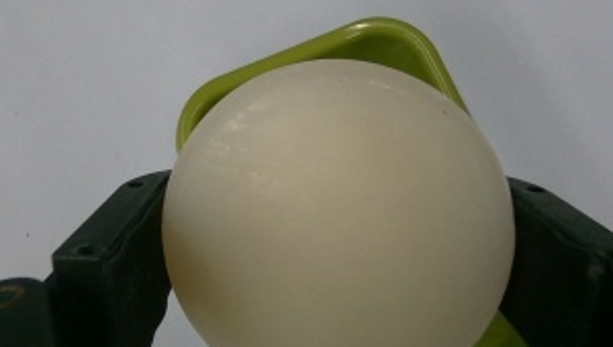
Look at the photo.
Q1. From the camera, how far is the round cream-white soap near x=338, y=227? (in centimeters) Roughly is fine. Reply in plain English.
A1. The camera is separated from the round cream-white soap near x=338, y=227 by 7 centimeters.

Q2. Is point x=517, y=107 more remote from the camera than point x=70, y=317?
A2. Yes.

Q3. What is the distance between the camera and point x=534, y=280? (in centimeters) Roughly is fine. Reply in plain English.
A3. Relative to the camera, point x=534, y=280 sits at a depth of 8 centimeters.

Q4. So how far away from us is point x=260, y=341 in this picture? (in centimeters) Roughly is fine. Reply in plain English.
A4. The photo places point x=260, y=341 at a depth of 8 centimeters.

Q5. depth from camera for point x=254, y=123
(in centimeters) Roughly is fine. Reply in plain English.
A5. Point x=254, y=123 has a depth from the camera of 7 centimeters.

Q6. Find the depth of point x=379, y=52. (in centimeters) Roughly is fine. Reply in plain English.
A6. Point x=379, y=52 is at a depth of 16 centimeters.

